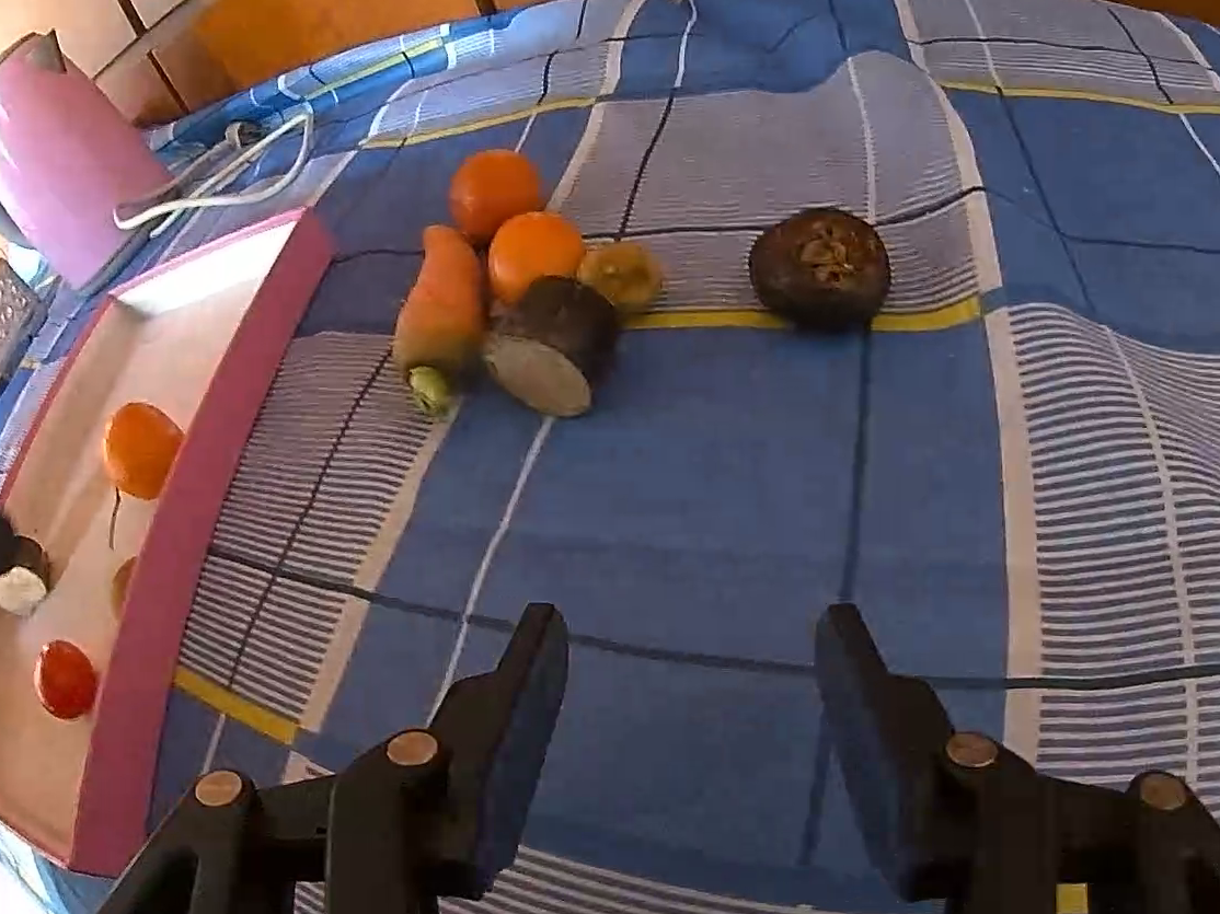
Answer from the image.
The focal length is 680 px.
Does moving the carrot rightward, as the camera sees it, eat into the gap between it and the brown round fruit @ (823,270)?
yes
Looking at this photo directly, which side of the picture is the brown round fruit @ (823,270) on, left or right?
right
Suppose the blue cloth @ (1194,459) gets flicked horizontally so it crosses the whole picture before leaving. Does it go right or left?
left
